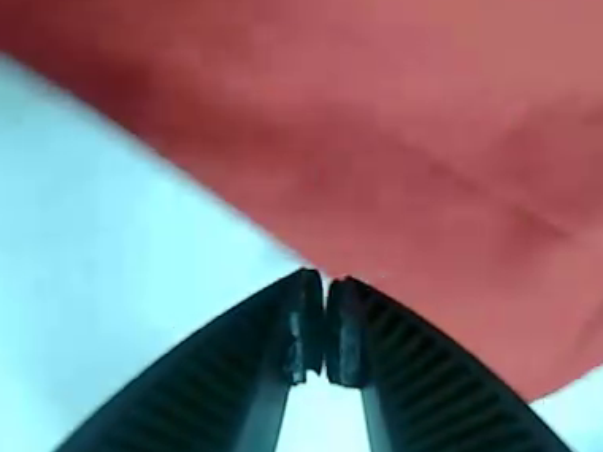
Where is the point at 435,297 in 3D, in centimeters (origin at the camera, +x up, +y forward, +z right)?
(-2.2, 21.4, 4.1)

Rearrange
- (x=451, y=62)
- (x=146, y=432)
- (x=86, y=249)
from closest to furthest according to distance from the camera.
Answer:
(x=146, y=432) < (x=451, y=62) < (x=86, y=249)

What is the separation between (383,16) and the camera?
0.176 m

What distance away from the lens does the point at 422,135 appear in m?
0.190

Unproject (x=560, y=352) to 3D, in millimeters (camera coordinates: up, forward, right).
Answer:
(-40, 219, 81)

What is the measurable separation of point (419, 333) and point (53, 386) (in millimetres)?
168

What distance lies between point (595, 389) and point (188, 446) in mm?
173

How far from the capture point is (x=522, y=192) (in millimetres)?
195

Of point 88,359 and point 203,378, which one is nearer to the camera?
point 203,378

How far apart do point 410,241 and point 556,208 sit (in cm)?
4.2

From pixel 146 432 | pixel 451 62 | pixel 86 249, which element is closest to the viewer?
pixel 146 432

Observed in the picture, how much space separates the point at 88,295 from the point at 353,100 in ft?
0.337

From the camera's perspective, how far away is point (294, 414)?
242 mm

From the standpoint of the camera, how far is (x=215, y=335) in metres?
0.115

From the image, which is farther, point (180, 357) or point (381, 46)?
point (381, 46)

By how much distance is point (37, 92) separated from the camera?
0.643 feet

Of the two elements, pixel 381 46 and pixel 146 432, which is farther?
pixel 381 46

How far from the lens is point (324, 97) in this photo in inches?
7.40

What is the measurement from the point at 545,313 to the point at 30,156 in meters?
0.155

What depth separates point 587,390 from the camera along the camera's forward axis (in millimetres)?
225

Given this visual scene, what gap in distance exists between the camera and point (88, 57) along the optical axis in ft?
0.624

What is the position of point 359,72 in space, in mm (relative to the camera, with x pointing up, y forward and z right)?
(40, 183, 15)

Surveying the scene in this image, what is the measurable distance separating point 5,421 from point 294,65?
0.525 feet
